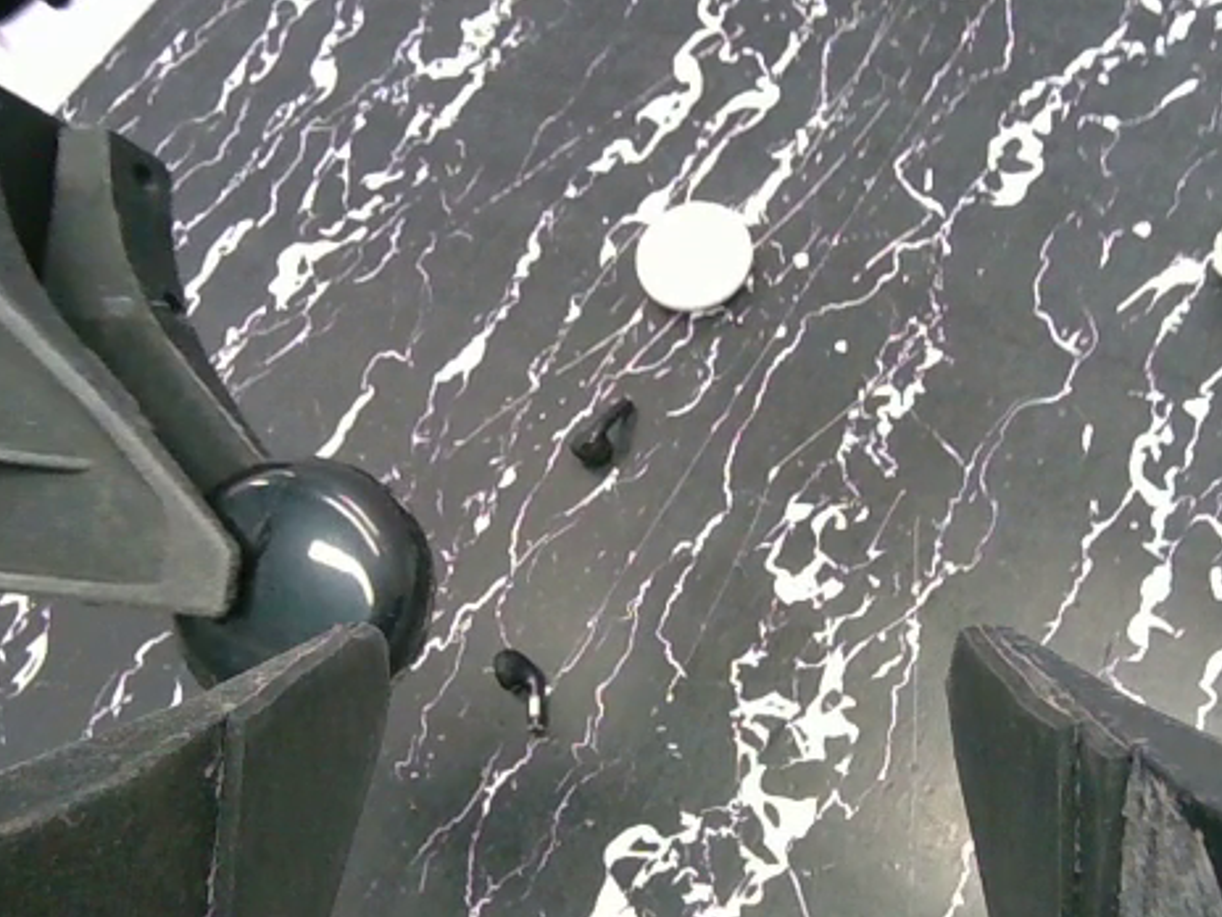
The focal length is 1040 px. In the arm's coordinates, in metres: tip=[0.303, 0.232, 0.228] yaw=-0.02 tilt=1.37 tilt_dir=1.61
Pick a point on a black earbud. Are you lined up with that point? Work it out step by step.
Black earbud: at (591, 444)
Going straight down, the gripper lands at: (871, 873)
Error right in the image ≈ -0.097 m
Error up in the image ≈ 0.168 m
Image right, in the arm's axes = (cos(yaw), sin(yaw)) = (cos(-0.02), sin(-0.02)) = (1.000, -0.020)
Image up, in the arm's axes = (-sin(yaw), cos(yaw)) = (0.020, 1.000)
Move = error right · image right + error up · image up = -0.097 · (1.000, -0.020) + 0.168 · (0.020, 1.000) = (-0.094, 0.170) m
New position = tip + move = (0.303, 0.232) + (-0.094, 0.170) = (0.209, 0.402) m
Length of the move = √((-0.094)² + 0.170²) = 0.194 m
Lined up (within 0.02 m)? 0.194 ≥ 0.02, so no
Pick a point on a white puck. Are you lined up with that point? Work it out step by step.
White puck: at (696, 246)
Going straight down, the gripper lands at: (871, 873)
Error right in the image ≈ -0.052 m
Error up in the image ≈ 0.255 m
Image right, in the arm's axes = (cos(yaw), sin(yaw)) = (cos(-0.02), sin(-0.02)) = (1.000, -0.020)
Image up, in the arm's axes = (-sin(yaw), cos(yaw)) = (0.020, 1.000)
Move = error right · image right + error up · image up = -0.052 · (1.000, -0.020) + 0.255 · (0.020, 1.000) = (-0.047, 0.256) m
New position = tip + move = (0.303, 0.232) + (-0.047, 0.256) = (0.256, 0.488) m
Length of the move = √((-0.047)² + 0.256²) = 0.260 m
Lined up (within 0.02 m)? 0.260 ≥ 0.02, so no
